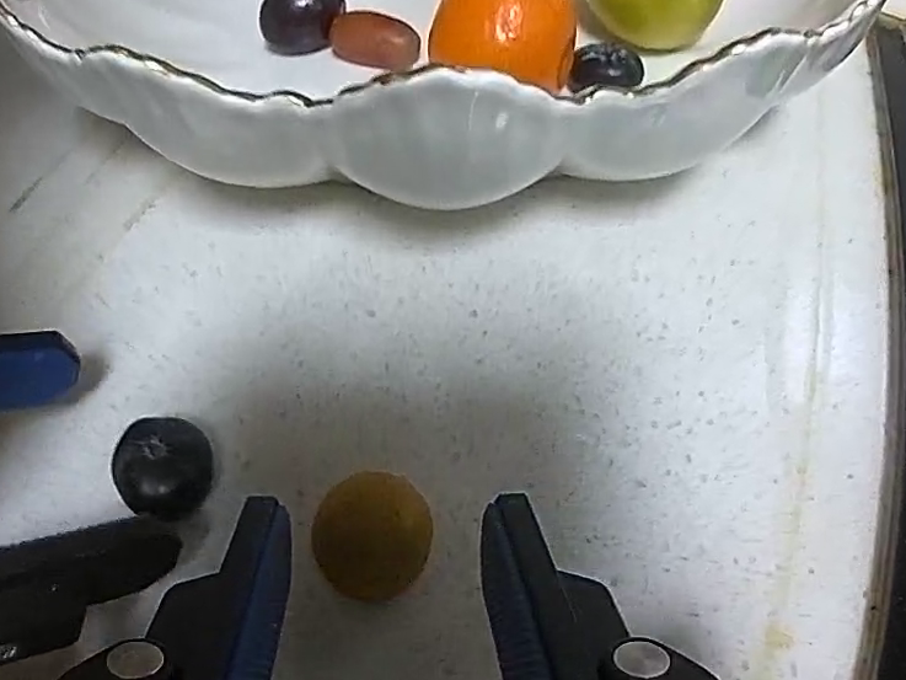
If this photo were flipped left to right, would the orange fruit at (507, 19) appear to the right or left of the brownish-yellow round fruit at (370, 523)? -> left
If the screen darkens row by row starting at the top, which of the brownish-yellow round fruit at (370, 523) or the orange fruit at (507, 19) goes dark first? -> the orange fruit
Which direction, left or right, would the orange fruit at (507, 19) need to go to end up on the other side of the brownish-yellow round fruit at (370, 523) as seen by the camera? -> left
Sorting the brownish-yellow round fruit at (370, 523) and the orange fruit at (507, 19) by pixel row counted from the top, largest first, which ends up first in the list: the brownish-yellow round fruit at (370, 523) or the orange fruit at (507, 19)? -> the brownish-yellow round fruit
